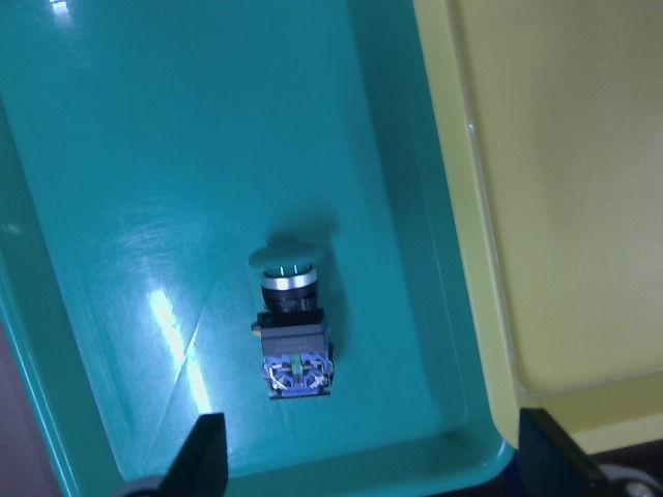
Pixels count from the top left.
pixel [564, 434] camera range (millimeters)	128
pixel [36, 477] depth (from camera) (millimeters)	291
pixel [4, 433] / pixel [36, 477] distance (millimeters)	34
camera-nearest of pixel [432, 153] and pixel [4, 433]	pixel [432, 153]
distance from camera to pixel [191, 267] (millimeters)	265
pixel [269, 188] camera range (millimeters)	258
